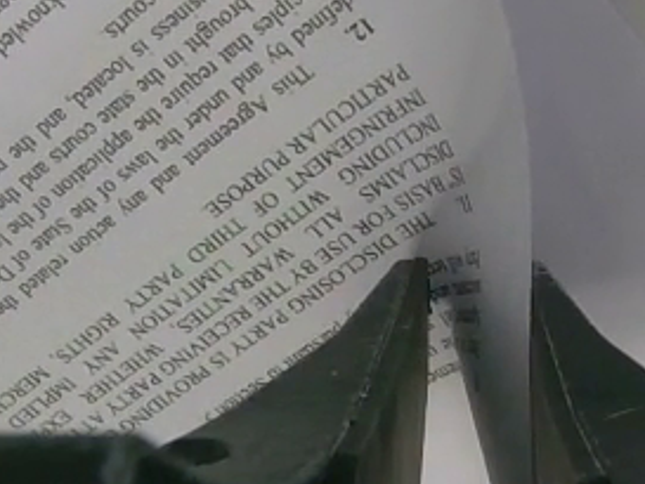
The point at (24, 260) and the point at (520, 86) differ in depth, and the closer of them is the point at (520, 86).
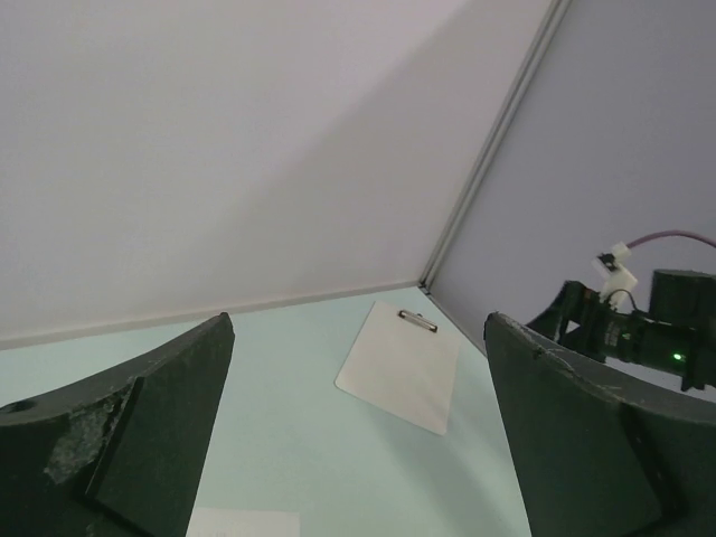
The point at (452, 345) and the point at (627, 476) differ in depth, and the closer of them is the point at (627, 476).
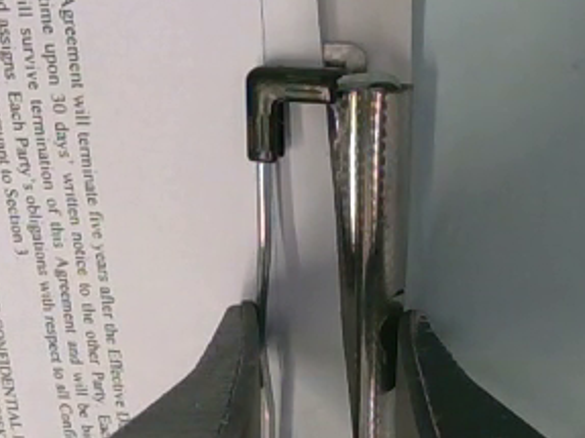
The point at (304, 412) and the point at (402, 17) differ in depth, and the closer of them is the point at (402, 17).
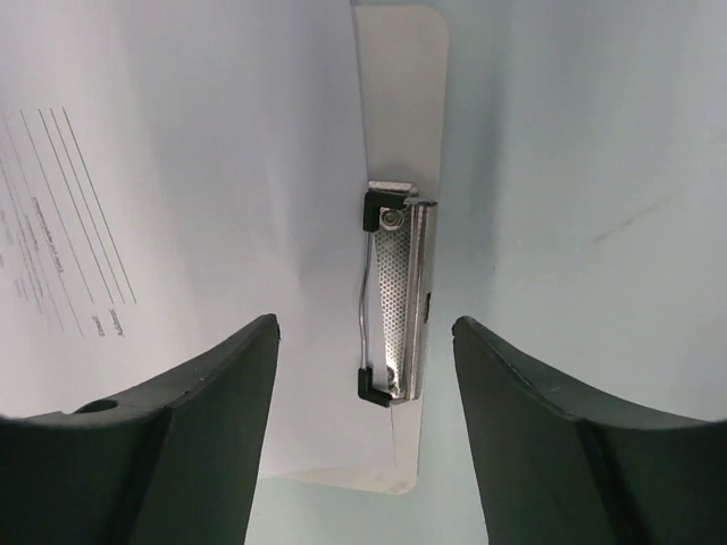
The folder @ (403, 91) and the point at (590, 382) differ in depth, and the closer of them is the folder @ (403, 91).
